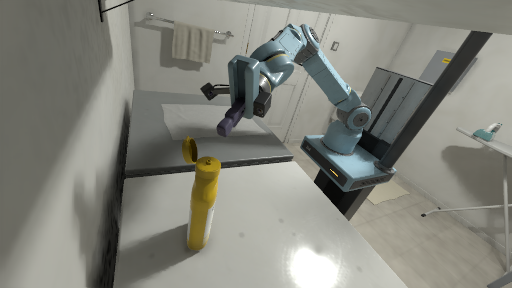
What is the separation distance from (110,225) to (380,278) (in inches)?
24.99

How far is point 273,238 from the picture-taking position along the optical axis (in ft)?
1.505

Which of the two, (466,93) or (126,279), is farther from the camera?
(466,93)

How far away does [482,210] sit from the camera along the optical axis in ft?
6.424

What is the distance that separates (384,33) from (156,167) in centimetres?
284.5

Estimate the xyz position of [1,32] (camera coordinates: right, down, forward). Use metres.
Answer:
(-0.186, -0.081, 0.145)

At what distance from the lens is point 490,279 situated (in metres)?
1.567

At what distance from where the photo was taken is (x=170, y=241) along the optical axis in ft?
1.307

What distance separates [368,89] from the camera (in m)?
1.002

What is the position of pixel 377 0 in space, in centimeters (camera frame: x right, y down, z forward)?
(6.5, -7.7, 10.7)

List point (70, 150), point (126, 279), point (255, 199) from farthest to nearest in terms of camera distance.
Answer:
point (255, 199) → point (126, 279) → point (70, 150)

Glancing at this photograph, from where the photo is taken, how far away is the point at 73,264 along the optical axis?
25.2 centimetres

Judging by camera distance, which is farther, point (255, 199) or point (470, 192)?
point (470, 192)

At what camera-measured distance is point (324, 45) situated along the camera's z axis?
2070mm

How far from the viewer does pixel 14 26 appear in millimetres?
159

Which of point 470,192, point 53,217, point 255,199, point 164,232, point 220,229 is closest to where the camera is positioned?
point 53,217

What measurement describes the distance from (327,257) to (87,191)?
48.9 cm

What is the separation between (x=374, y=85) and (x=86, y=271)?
46.43 inches

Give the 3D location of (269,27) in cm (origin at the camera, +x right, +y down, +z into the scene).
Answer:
(12.0, -103.2, 175.6)

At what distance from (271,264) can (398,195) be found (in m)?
2.437

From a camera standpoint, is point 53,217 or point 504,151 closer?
point 53,217

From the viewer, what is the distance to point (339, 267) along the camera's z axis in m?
0.437

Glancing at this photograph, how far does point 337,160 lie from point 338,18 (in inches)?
70.12
